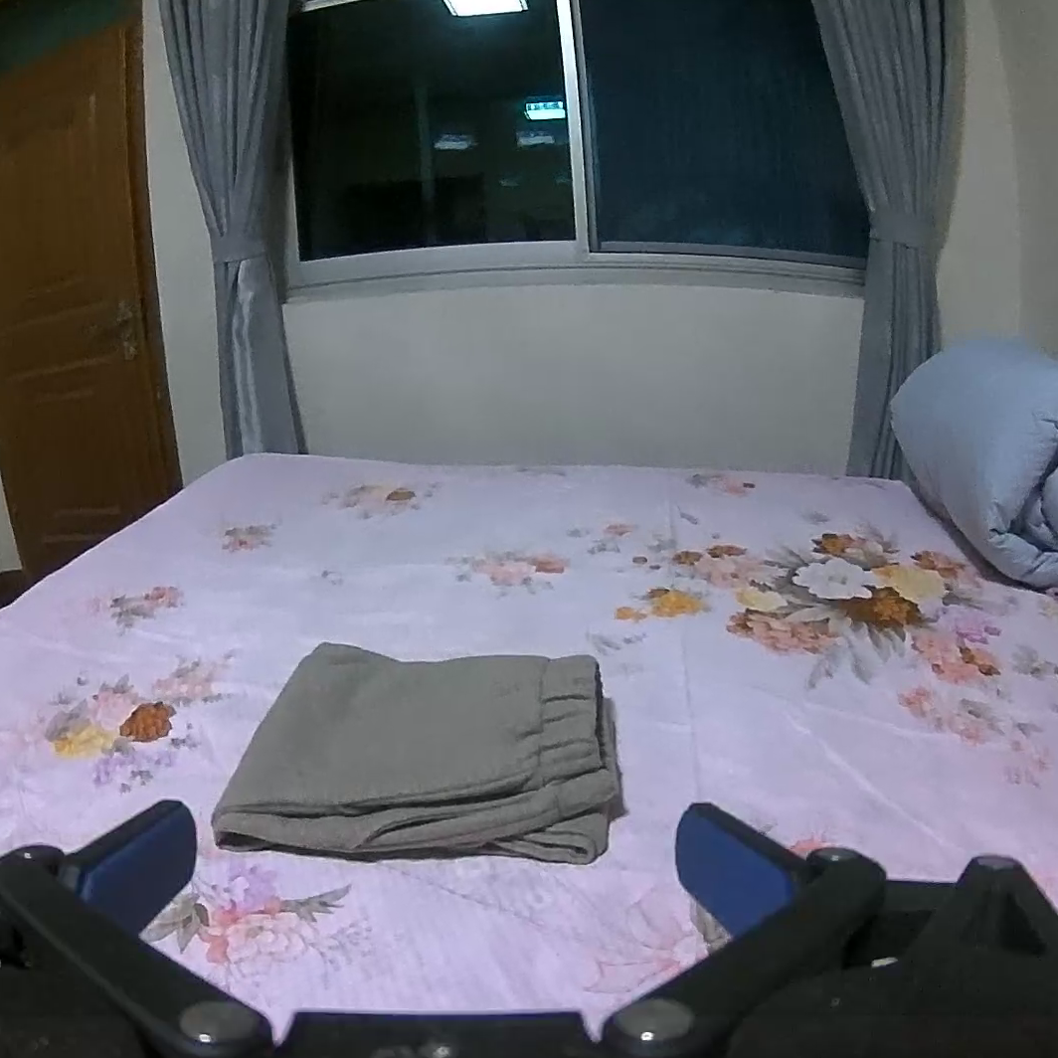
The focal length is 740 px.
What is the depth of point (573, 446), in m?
1.85
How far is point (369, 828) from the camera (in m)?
0.49
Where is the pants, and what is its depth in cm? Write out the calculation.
Location: (427, 754)
Endpoints: (246, 747), (618, 765)
Apparent size = √((618 − 246)² + (765 − 747)²) = 372 px
Real size ≈ 29.7 cm
Depth = focal length × real size ÷ apparent size = 740 × 29.7 ÷ 372 = 59.1 cm
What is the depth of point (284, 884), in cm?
48.1
